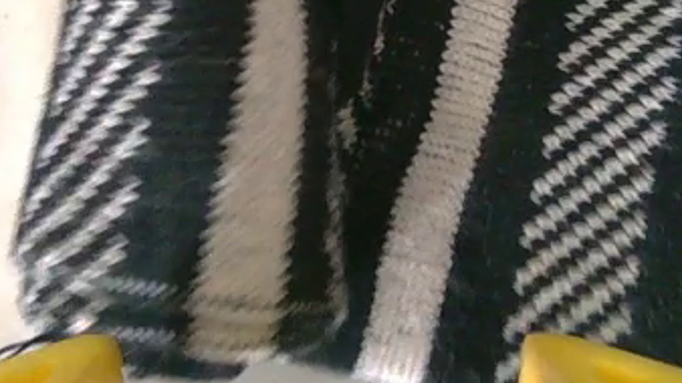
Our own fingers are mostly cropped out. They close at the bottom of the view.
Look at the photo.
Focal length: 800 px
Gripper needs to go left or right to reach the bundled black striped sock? right
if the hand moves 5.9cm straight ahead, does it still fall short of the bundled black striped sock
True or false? false
